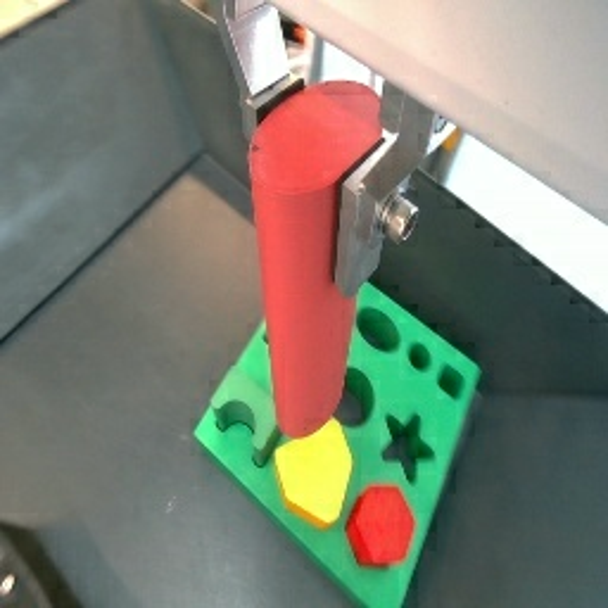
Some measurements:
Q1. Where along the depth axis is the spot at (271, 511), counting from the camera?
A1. About 35.3 cm.

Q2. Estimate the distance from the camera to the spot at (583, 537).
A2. About 31.3 cm.

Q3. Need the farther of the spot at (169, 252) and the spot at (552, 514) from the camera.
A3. The spot at (169, 252).

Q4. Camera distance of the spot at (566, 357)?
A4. About 38.5 cm.

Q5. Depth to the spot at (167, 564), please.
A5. About 37.4 cm.

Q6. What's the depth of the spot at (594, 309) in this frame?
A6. About 35.1 cm.

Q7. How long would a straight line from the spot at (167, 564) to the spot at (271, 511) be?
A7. About 12.1 cm.

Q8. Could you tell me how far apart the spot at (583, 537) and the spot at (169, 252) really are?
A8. About 51.2 cm.

